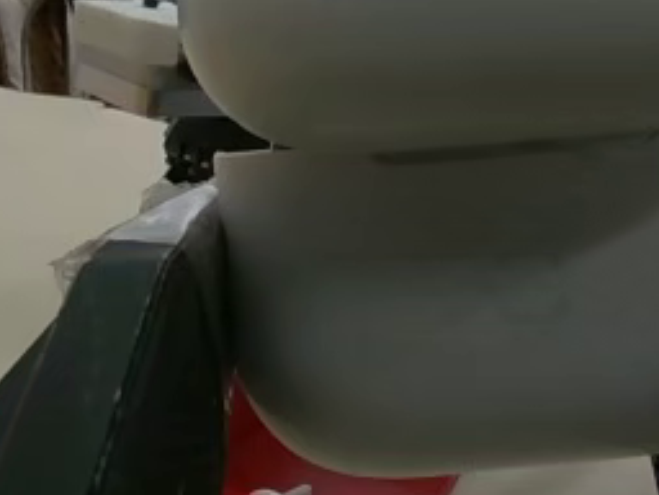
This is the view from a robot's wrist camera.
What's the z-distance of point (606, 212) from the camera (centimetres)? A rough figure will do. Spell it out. eight centimetres
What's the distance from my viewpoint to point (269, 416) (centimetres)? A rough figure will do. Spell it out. ten centimetres
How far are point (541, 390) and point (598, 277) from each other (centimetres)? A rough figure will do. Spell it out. one centimetre
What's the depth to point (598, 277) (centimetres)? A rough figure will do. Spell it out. eight centimetres
